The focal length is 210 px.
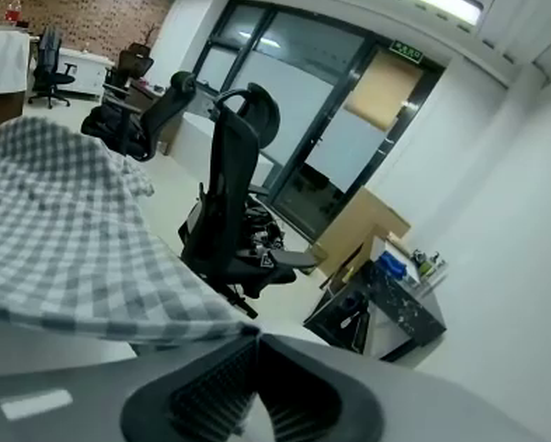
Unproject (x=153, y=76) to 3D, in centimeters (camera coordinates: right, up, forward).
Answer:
(-228.4, 281.2, 324.3)

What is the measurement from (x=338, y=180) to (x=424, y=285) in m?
1.69

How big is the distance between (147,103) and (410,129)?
2758 mm

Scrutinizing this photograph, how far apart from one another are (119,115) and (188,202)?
1034 mm

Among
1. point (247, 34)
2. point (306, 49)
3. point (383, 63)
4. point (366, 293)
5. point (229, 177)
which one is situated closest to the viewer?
point (229, 177)

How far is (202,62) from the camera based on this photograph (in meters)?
3.13

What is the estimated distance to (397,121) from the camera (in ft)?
6.81

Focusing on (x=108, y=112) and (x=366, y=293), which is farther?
(x=108, y=112)

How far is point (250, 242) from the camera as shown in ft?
3.19

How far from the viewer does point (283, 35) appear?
2.46 m

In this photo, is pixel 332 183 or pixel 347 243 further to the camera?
pixel 332 183

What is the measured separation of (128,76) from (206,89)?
4.226 ft

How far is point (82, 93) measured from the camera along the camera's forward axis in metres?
2.63

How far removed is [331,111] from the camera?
94.26 inches

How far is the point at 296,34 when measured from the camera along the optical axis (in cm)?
238.0

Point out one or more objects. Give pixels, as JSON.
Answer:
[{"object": "cloth", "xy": [46, 246]}]

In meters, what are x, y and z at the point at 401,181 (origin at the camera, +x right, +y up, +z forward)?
(1.237, 0.390, 1.913)

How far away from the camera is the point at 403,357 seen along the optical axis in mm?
868
